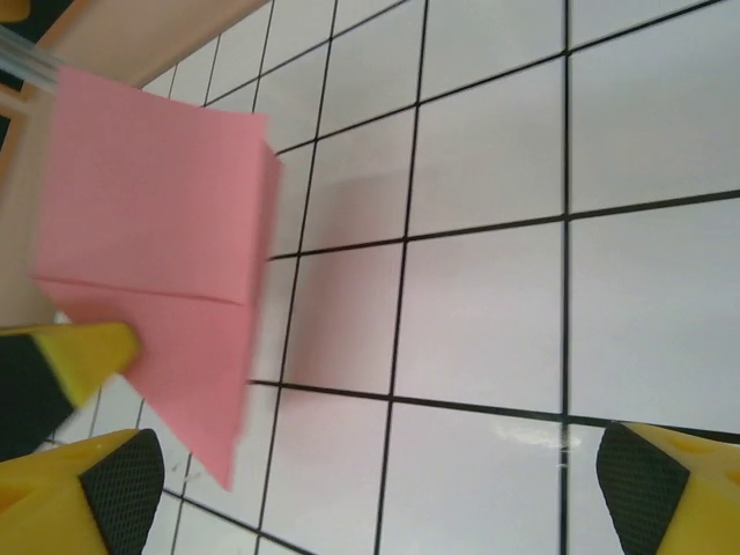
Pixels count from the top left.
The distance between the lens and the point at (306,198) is 368 millimeters.
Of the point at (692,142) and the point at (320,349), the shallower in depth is the point at (692,142).
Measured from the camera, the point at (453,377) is 251 millimeters away.
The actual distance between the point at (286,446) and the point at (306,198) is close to 189 millimeters.
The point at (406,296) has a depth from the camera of 285 millimeters.
